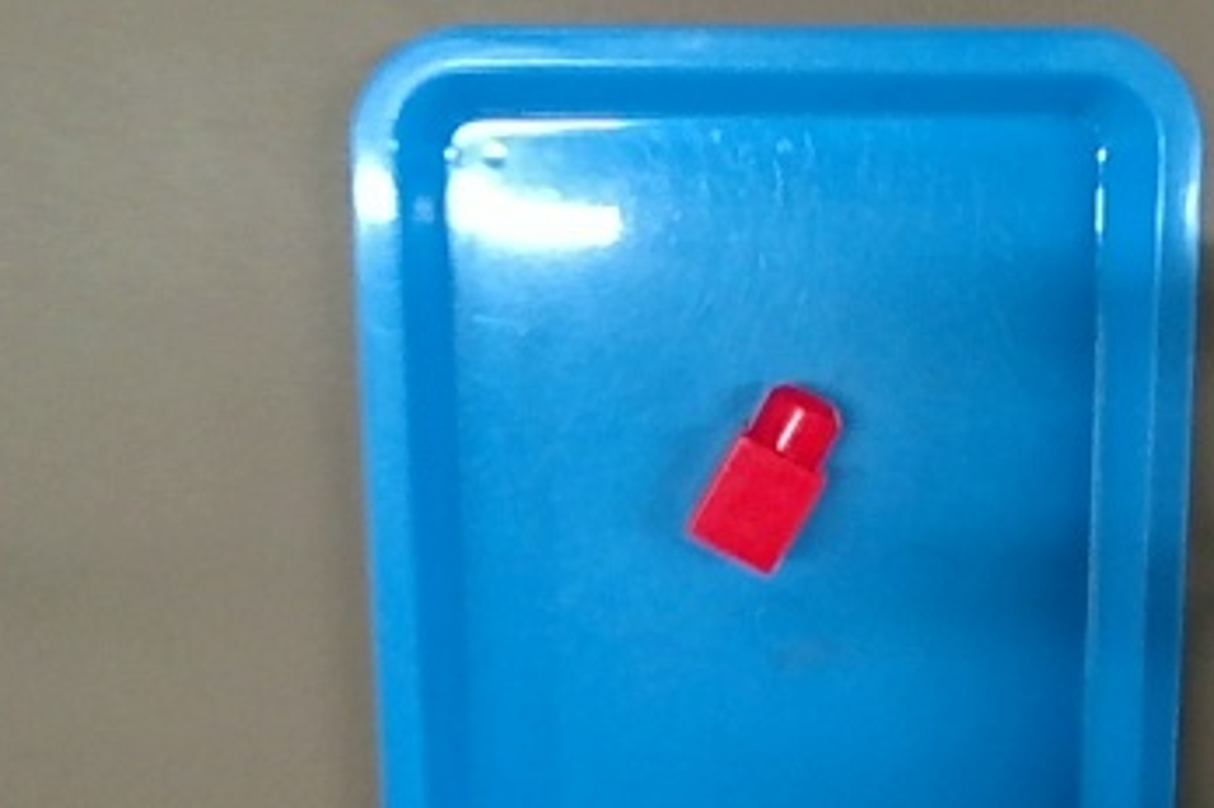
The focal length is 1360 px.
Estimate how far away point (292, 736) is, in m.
0.47
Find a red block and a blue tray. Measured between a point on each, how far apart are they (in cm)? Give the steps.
Red block: pixel (767, 477), depth ~ 43.5 cm
Blue tray: pixel (418, 659), depth ~ 45.0 cm
Offset in the image plane ~ 13.1 cm
Depth offset = 45.0 - 43.5 = 1.5 cm
Total distance = sqrt(offset in the image plane**2 + depth offset**2) = sqrt(13.1**2 + 1.5**2) = 13.2 cm
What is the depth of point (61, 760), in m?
0.47
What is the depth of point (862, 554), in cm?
47.1
